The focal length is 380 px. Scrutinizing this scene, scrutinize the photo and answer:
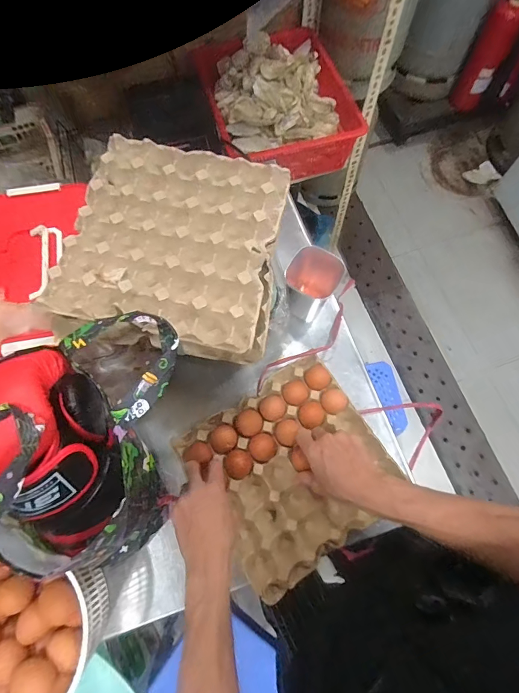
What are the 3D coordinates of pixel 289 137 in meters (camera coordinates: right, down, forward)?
(0.083, -0.579, 1.059)

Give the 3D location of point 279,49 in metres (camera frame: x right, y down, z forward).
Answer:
(0.056, -0.854, 1.102)

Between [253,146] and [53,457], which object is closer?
[53,457]

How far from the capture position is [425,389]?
147.6cm

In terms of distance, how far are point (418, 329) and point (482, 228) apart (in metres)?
0.590

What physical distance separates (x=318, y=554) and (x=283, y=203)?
0.547m

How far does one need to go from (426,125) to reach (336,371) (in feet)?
5.639

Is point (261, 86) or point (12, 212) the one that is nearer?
point (12, 212)

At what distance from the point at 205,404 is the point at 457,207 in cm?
162.2

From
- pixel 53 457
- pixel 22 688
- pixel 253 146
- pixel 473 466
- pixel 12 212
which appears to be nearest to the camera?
pixel 53 457

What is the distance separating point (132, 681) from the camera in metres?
0.989

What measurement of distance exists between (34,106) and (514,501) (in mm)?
1970

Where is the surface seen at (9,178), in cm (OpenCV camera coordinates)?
(-61.7, -41.4, 94.6)

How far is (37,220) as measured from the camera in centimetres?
65.8

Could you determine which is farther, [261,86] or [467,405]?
[467,405]

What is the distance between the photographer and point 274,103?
106.2cm

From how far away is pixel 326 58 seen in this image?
106.4cm

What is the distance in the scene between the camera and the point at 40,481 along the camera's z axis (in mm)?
397

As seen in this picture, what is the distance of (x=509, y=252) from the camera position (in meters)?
1.651

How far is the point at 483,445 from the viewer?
1.424 m

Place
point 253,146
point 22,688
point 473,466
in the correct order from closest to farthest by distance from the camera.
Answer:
point 22,688
point 253,146
point 473,466

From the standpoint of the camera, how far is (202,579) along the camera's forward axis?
0.454 m

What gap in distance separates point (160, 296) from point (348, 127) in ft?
2.955
